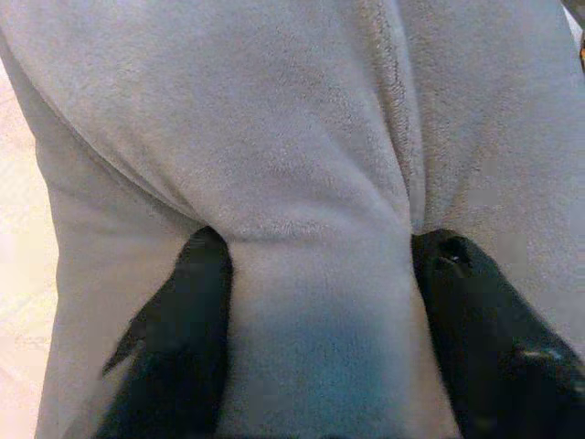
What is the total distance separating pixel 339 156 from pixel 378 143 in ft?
0.037

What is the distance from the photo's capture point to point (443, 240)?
0.079 meters

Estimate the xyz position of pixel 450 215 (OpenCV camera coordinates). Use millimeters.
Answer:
(39, -2, 95)

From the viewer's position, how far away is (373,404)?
65 millimetres

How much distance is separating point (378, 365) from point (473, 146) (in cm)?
5.9

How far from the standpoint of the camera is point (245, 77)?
73mm

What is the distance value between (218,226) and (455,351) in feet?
0.170

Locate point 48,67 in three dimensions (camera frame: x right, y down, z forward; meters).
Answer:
(-0.053, -0.033, 0.080)

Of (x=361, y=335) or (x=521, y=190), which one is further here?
(x=521, y=190)

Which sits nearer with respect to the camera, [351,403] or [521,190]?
[351,403]

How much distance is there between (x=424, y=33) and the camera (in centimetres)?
8.5

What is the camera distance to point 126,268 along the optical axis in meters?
0.111

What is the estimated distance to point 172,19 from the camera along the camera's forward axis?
2.81 inches

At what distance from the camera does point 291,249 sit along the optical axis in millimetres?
74

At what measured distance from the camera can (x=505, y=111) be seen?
9.1cm

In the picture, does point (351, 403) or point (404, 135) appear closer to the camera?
point (351, 403)

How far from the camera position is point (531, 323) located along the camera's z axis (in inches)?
2.43

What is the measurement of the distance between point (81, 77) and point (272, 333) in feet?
0.212

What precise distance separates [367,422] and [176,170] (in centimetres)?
5.9

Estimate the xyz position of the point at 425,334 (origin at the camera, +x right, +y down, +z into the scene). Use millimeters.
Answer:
(26, 23, 75)

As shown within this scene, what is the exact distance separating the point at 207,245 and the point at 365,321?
1.39 inches
